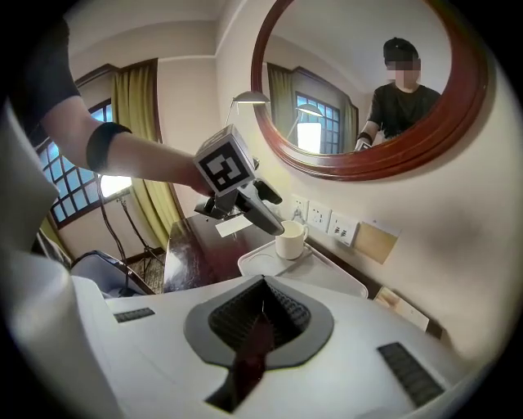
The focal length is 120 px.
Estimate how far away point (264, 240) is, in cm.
48.0
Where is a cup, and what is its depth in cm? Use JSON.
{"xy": [290, 240], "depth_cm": 32.1}
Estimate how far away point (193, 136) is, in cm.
98.5
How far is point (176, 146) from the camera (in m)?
0.946
